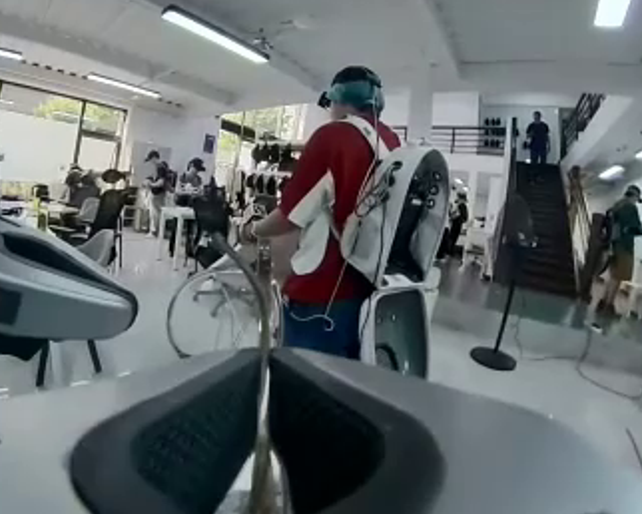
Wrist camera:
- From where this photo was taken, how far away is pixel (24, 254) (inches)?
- I'd say 5.2 in.
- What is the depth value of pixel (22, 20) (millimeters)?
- It's 1735 mm away.
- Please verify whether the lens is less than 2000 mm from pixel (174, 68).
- no
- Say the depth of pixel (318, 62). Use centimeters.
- About 321.9 cm.
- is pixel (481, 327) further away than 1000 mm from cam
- yes
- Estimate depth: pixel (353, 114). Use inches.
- It's 38.1 in away.
